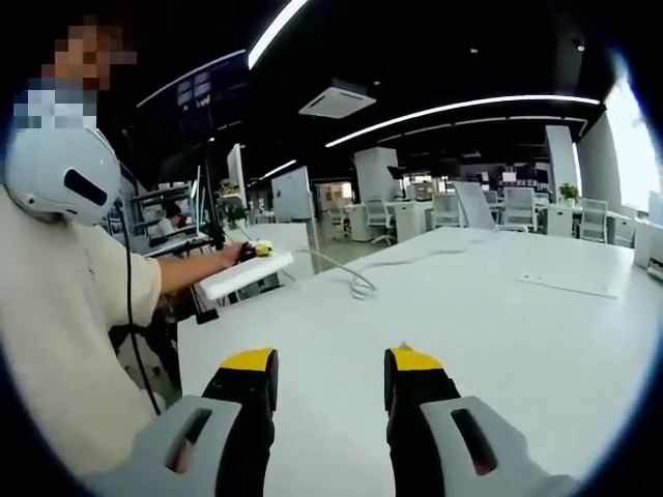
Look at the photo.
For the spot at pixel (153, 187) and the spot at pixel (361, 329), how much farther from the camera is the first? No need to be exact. Close to 3.5 m.
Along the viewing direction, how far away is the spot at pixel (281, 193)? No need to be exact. The camera is 2.8 m from the spot at pixel (281, 193).
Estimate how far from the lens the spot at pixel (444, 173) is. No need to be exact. 3.6 m or so.
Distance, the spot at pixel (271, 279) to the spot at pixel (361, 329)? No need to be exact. Estimated: 1.9 m.
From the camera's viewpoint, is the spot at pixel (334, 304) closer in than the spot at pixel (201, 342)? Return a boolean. False
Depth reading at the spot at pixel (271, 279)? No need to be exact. It's 2.1 m away.
